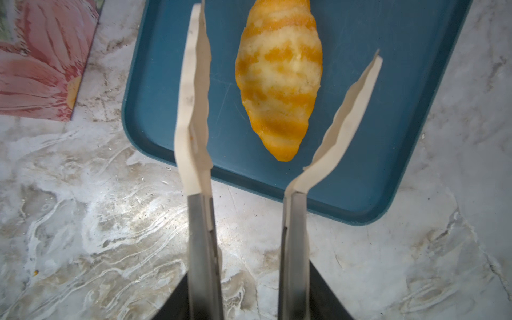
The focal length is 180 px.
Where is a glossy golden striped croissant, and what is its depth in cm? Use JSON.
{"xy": [278, 64], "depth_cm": 12.3}
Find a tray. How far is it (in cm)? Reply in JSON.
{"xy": [413, 29], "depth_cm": 17.0}
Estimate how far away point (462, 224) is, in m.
0.201
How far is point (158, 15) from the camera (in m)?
0.159
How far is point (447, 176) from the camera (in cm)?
19.4
